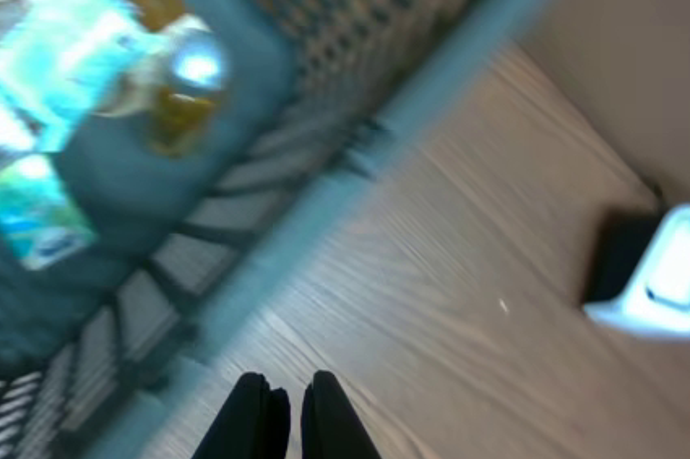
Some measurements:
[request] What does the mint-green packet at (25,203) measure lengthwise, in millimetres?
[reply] 72 millimetres
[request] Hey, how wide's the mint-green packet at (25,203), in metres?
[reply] 0.051 metres
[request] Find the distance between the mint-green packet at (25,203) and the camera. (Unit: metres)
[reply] 0.360 metres
